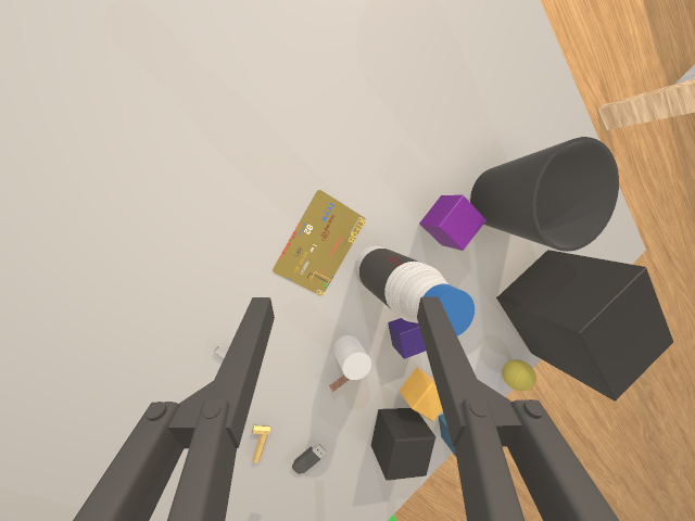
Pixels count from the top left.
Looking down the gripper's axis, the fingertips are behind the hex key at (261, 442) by 44 mm.
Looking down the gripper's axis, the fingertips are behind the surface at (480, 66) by 245 mm.
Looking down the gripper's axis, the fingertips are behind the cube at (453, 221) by 146 mm.
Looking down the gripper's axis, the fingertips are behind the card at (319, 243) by 141 mm.
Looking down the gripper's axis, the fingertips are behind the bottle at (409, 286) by 57 mm.
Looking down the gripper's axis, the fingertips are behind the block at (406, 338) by 100 mm.
